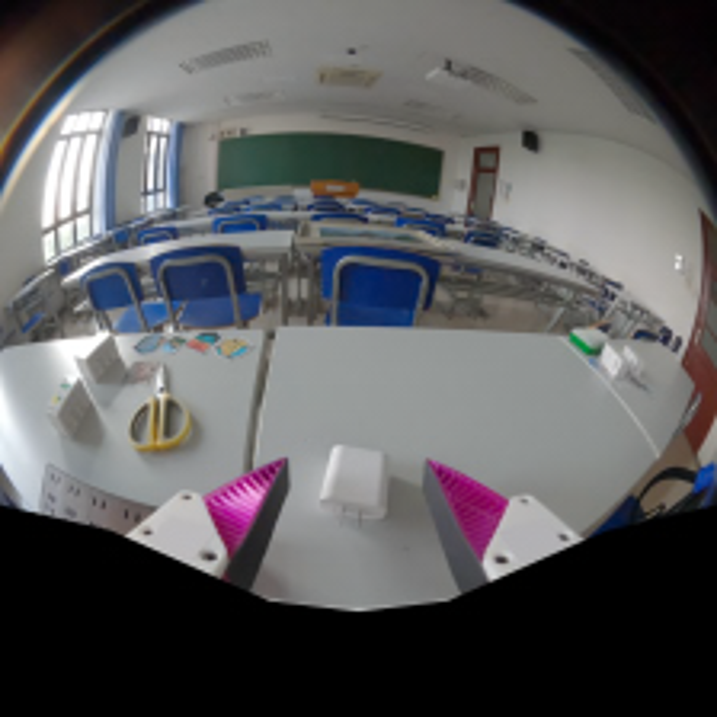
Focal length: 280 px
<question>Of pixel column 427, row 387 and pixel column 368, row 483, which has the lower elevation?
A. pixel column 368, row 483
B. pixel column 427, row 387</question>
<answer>B</answer>
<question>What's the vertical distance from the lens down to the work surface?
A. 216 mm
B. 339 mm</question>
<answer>A</answer>
